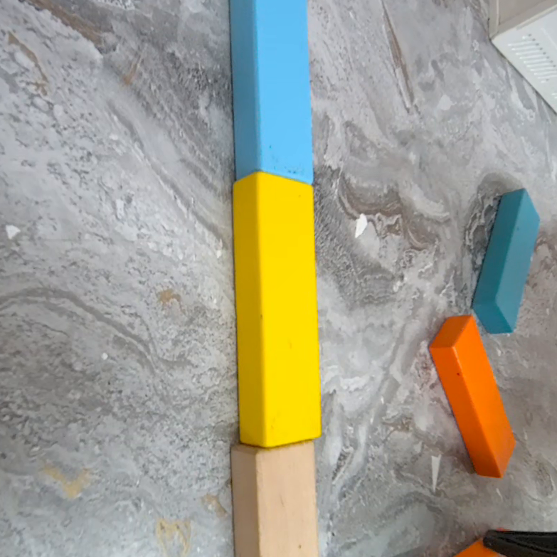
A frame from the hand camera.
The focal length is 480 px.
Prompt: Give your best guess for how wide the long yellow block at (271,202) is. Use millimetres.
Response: The span of the long yellow block at (271,202) from edge to edge is 31 millimetres.

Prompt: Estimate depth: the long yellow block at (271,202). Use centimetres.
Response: Seen from the camera, the long yellow block at (271,202) lies at a depth of 16.7 centimetres.

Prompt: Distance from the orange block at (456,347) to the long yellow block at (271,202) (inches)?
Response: The long yellow block at (271,202) and the orange block at (456,347) sit about 5.5 inches from each other.

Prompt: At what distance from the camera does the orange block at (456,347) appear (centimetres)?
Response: Relative to the camera, the orange block at (456,347) sits at a depth of 24.7 centimetres.

